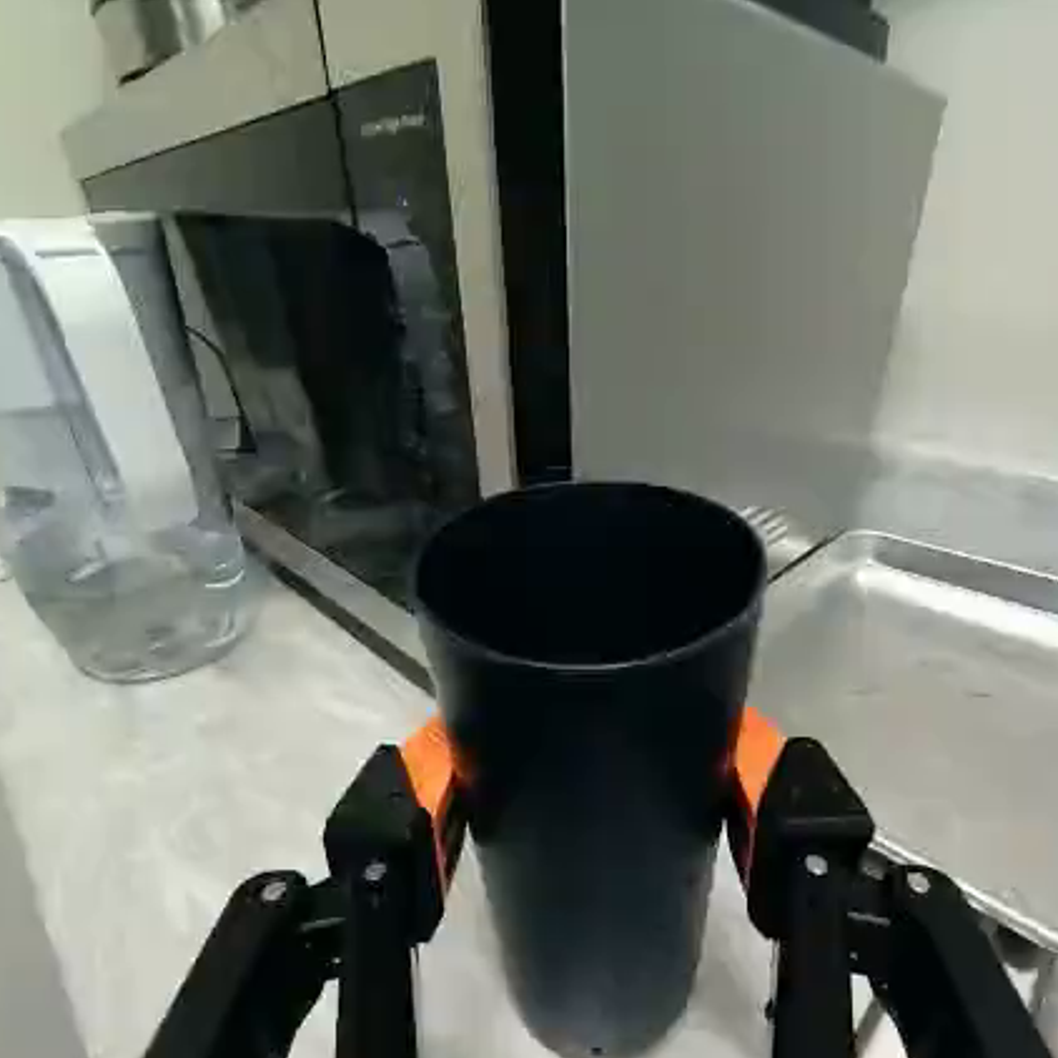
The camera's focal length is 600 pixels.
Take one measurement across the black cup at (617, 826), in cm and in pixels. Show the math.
True size ≈ 16.5 cm
Endpoints: (579, 486), (644, 1054)
Apparent size = √((644 - 579)² + (1054 - 486)²) = 572 px
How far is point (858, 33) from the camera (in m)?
0.340
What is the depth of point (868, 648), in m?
0.420
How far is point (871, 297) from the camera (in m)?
0.393
